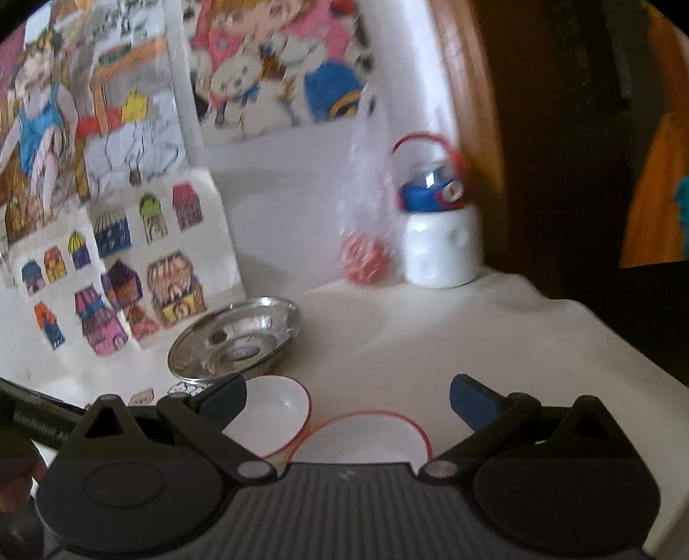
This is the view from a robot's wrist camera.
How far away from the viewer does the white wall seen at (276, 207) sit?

Its depth is about 16.7 inches.

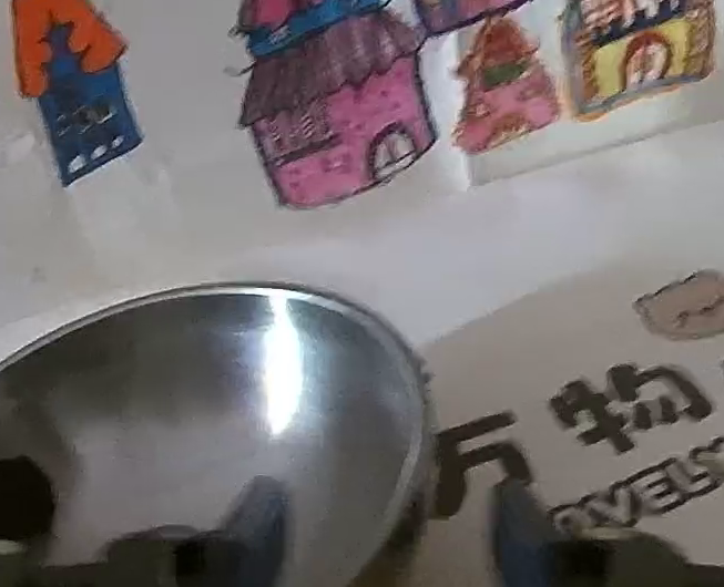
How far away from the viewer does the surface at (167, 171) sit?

Its depth is about 12.8 inches.

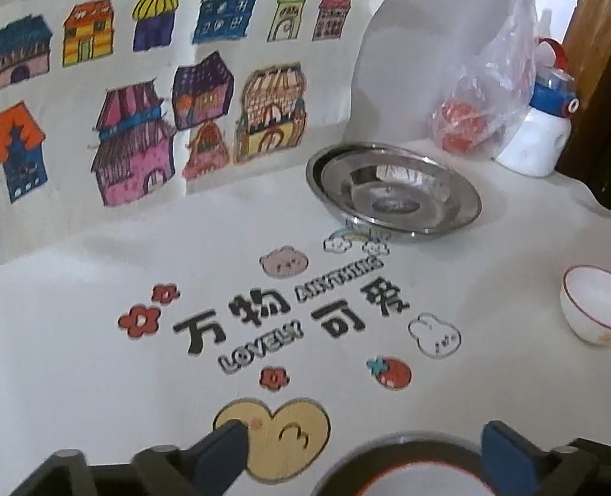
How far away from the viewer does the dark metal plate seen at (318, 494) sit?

Its depth is about 6.9 inches.

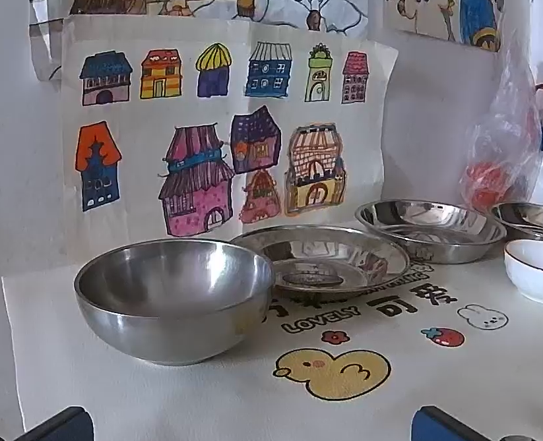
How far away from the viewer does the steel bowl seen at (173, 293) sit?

Its depth is about 12.8 inches.

